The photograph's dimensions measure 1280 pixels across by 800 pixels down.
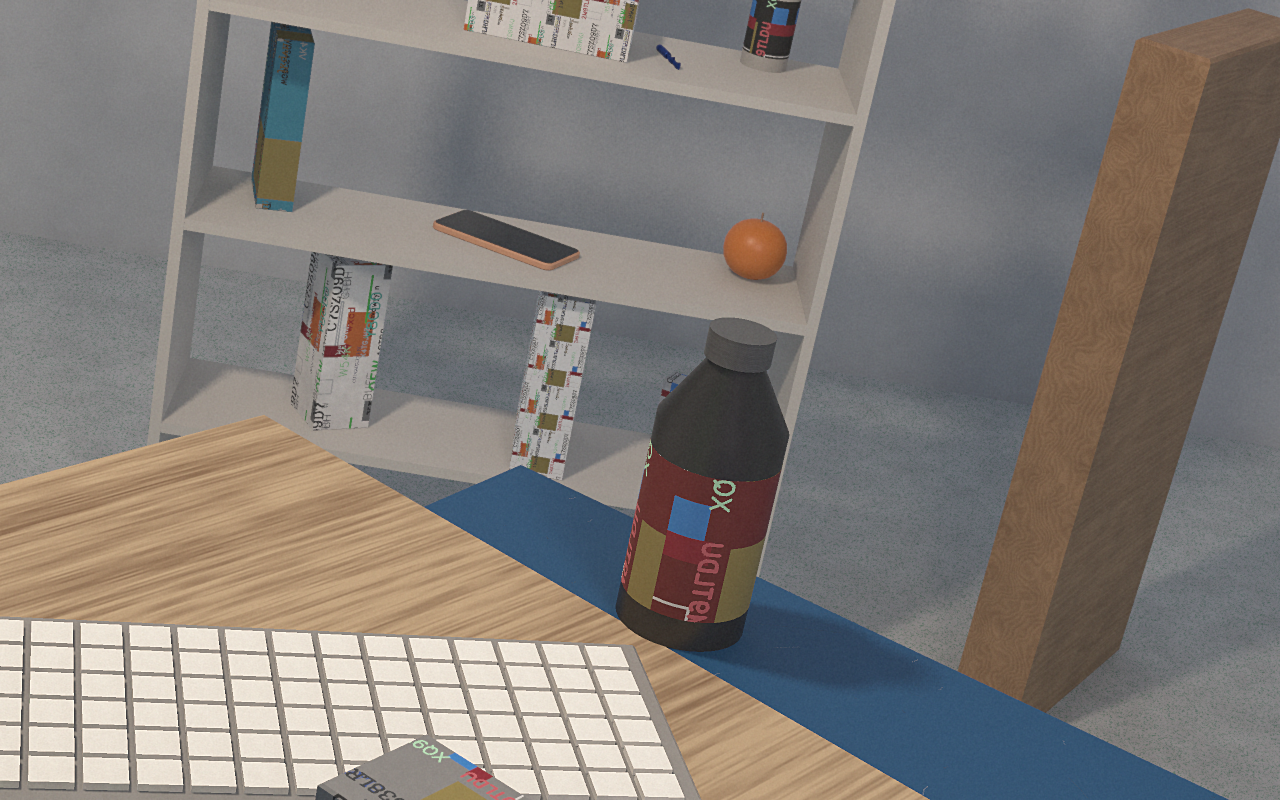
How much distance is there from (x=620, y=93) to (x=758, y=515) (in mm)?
2488

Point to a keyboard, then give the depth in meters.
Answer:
(317, 712), 0.860 meters

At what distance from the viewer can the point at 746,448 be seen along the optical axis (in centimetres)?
95.7

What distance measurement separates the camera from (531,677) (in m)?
0.91

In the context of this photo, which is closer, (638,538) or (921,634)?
(638,538)

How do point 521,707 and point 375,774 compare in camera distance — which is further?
point 521,707

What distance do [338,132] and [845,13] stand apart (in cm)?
79.7

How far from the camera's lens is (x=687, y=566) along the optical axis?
97.7 cm

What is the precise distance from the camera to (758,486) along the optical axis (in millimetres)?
969

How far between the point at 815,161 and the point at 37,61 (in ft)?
3.93

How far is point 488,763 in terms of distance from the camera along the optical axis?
85.4cm

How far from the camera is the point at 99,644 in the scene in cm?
87.5

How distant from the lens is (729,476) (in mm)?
960

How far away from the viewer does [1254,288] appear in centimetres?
355.5

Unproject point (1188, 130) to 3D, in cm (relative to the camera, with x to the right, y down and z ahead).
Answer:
(56.9, -28.0, 230.4)

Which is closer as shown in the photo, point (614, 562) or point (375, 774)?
point (375, 774)

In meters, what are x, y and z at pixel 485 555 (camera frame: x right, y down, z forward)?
(-0.072, 0.073, 1.041)

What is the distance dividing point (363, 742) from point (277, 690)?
4.9 centimetres
